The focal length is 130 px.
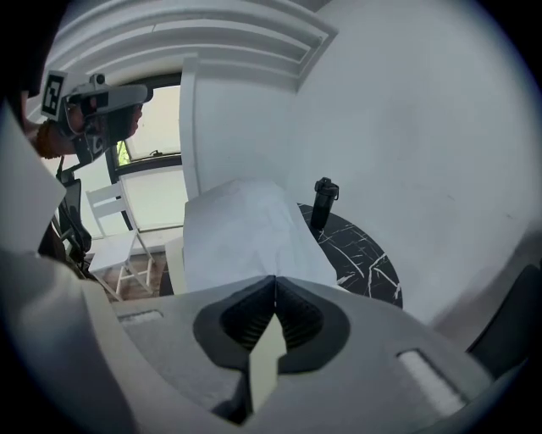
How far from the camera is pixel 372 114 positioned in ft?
1.60

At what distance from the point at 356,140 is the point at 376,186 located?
1.000 ft

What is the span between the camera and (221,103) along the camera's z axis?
831mm

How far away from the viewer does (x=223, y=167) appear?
3.632ft

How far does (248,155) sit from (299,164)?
489 mm

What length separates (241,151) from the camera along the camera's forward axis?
1.09m

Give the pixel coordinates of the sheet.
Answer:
(246, 233)

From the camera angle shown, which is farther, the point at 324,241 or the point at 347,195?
the point at 347,195

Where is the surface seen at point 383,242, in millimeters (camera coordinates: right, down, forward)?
(613, 154, 573)

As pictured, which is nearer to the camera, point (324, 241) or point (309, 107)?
point (324, 241)

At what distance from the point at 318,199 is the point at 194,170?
1092 millimetres

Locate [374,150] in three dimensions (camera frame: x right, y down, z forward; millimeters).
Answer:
(553, -353, 543)

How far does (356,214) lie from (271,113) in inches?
44.45

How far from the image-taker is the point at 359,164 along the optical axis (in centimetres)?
64.8

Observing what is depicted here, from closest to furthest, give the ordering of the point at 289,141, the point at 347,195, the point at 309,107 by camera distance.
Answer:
the point at 347,195 < the point at 309,107 < the point at 289,141

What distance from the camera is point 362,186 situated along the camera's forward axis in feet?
2.15

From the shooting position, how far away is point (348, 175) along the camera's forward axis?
0.73m

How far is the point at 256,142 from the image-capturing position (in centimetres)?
110.0
